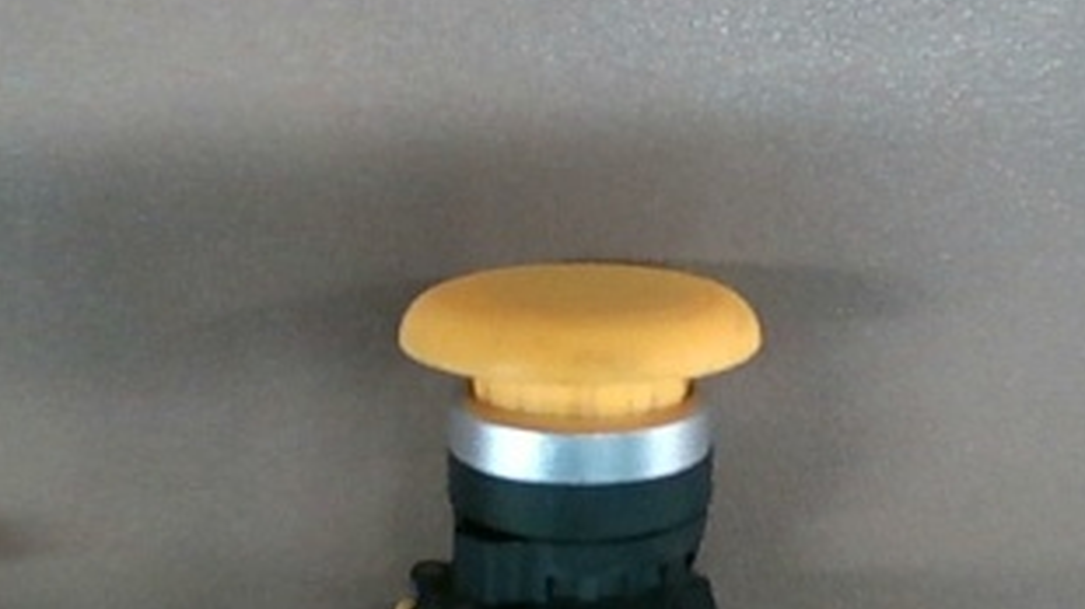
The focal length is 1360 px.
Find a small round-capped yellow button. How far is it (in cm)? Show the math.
Pixel: (589, 344)
Opposite edges: (404, 343), (757, 343)
Size in pixels = 757 - 404 = 353 px
True size ~ 3.8 cm
Distance = focal length * true size / size in pixels = 1360 * 3.8 / 353 = 14.6 cm
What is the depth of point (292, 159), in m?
0.17
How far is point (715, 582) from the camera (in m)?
0.17
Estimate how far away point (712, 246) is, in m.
0.17
